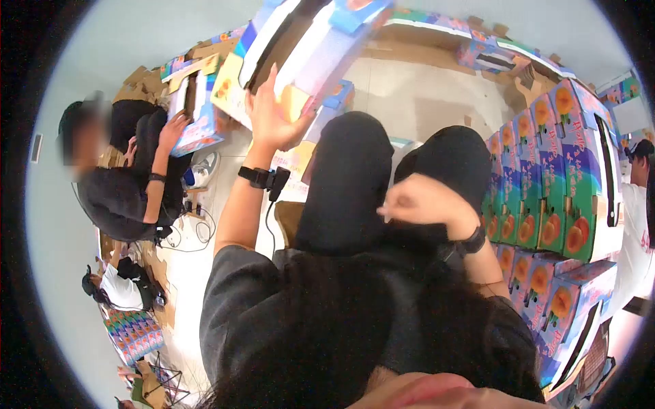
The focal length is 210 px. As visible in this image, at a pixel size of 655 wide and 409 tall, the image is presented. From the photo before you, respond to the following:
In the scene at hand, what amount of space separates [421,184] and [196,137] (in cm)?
73.7

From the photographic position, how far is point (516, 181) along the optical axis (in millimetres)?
474

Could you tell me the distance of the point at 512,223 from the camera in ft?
1.61

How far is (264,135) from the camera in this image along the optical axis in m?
0.35

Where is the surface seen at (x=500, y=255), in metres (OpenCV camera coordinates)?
(0.498, 0.170, 0.516)

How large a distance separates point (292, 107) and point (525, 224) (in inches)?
25.69

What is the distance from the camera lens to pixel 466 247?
28.6cm

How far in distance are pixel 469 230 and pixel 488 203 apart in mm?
517

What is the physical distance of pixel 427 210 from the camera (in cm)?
28.9

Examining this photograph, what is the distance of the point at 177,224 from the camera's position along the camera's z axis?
3.364 ft

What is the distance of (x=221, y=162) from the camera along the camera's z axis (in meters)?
1.03

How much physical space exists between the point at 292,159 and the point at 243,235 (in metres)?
0.36

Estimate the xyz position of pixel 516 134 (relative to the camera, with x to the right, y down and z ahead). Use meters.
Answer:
(0.535, -0.210, 0.459)

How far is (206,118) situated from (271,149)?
46.1 cm

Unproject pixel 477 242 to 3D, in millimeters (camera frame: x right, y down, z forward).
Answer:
(210, 62, 276)

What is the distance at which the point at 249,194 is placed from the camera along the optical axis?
1.150 feet

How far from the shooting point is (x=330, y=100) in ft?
2.12

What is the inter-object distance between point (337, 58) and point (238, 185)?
0.29 m
